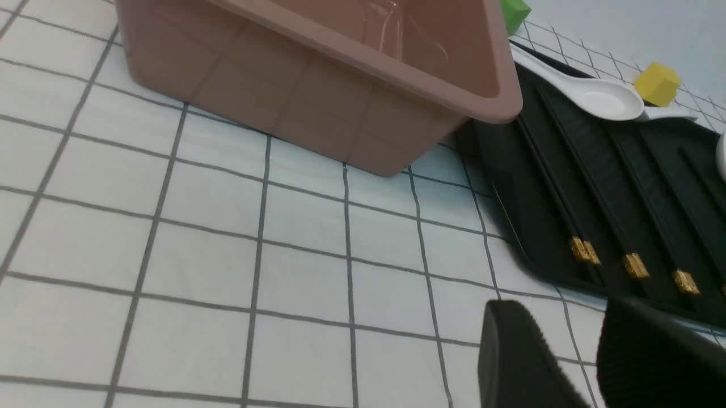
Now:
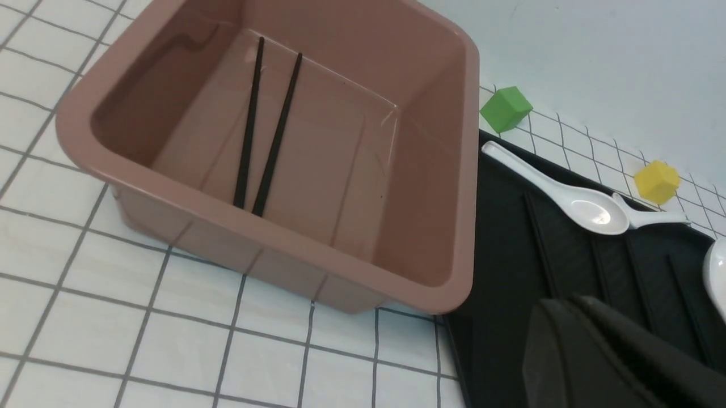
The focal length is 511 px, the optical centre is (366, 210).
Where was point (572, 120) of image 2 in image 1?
[567, 33]
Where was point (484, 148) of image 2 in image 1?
hidden
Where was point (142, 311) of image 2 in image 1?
[165, 160]
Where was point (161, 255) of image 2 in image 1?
[177, 112]
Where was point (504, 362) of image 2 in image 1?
[549, 224]
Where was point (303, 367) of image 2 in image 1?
[345, 221]
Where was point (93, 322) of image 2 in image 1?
[112, 166]
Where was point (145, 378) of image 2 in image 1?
[178, 220]
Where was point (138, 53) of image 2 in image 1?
out of view
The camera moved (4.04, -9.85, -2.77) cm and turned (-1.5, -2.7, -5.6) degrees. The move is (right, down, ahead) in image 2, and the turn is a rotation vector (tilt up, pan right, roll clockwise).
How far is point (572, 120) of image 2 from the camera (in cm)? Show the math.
In image 1: (567, 33)
Lens distortion: small
With the camera's turn undone = (567, 33) rotated by (1.5, 2.7, 5.6) degrees = (615, 36)
Disparity in y = 36 - 120 = -84 px
Pixels from centre = 36 - 210 = -174 px
Depth = (focal length * move down - pixels from centre * move ahead) / disparity = (511 * (-9.85) - (-174) * (-2.77)) / (-84) = (-5033.35 - 481.98) / (-84) = -5515.33 / (-84) = 65.7 cm
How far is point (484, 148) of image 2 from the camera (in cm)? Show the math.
In image 1: hidden, so can't triangulate
Depth by eye ~ 52.0 cm
